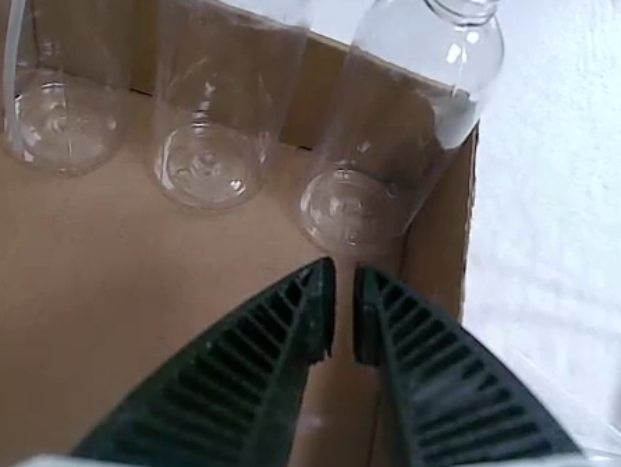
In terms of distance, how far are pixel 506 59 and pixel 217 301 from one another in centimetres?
23.2

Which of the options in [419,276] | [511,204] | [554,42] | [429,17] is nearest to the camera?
[429,17]

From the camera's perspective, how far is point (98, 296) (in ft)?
0.68

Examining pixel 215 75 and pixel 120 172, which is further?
pixel 120 172

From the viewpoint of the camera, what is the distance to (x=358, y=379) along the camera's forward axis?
0.698ft

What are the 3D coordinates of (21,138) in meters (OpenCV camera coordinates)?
(-0.094, -0.031, 0.215)

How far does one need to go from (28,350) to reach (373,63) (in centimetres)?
12.9

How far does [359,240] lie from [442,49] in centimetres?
8.7

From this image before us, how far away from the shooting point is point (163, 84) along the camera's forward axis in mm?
201

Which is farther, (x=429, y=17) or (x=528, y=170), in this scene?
(x=528, y=170)

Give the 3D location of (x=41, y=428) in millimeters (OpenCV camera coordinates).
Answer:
(-73, 53, 182)

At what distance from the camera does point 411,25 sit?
160mm

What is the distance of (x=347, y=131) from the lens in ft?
0.65

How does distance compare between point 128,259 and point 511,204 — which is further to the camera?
point 511,204

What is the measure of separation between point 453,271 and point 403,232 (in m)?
0.05

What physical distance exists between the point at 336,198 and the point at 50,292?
0.310 feet

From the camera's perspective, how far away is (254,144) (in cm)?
21.9

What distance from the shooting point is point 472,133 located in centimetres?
20.5

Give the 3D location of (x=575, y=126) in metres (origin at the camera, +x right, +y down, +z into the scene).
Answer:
(0.145, -0.059, 0.332)

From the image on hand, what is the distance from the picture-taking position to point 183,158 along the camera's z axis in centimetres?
21.9

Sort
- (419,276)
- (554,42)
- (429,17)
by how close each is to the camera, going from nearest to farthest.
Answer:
(429,17)
(419,276)
(554,42)

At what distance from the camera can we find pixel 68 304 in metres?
0.20

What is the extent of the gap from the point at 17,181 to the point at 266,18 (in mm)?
110
